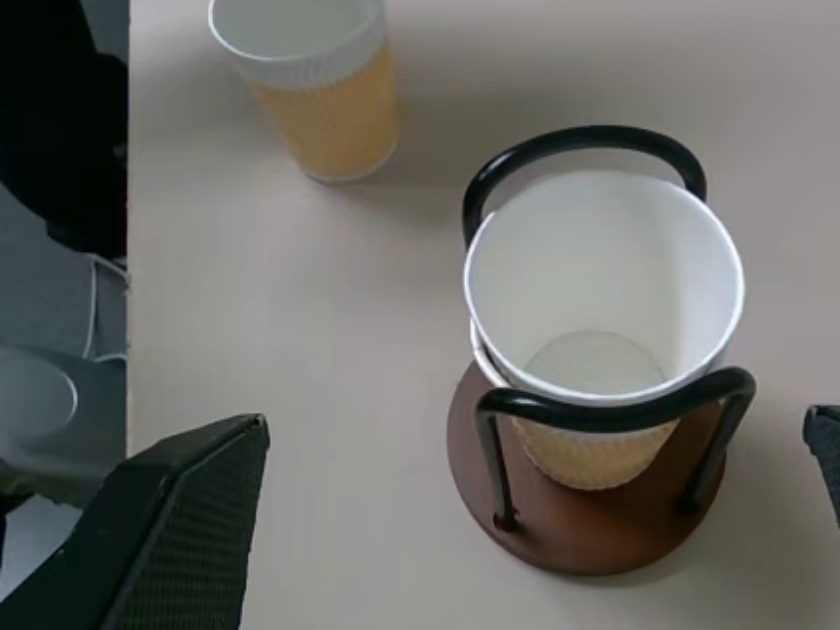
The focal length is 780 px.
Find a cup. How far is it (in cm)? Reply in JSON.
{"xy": [296, 14], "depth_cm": 35.5}
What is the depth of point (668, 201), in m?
0.218
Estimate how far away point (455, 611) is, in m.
0.283
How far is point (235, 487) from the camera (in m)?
0.090
